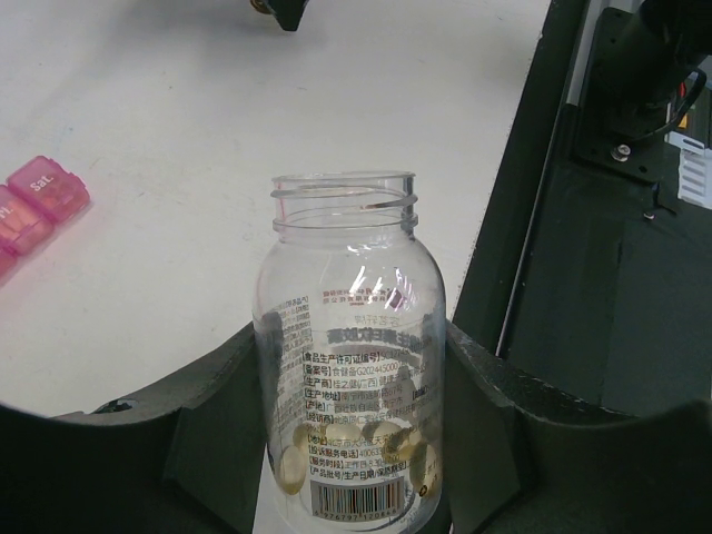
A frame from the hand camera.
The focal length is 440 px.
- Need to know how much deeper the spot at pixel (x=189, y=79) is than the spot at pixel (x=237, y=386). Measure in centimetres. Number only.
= 24.2
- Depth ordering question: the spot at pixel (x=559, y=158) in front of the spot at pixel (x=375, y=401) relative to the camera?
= no
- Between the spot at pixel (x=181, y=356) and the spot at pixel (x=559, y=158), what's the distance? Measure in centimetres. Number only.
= 30.7
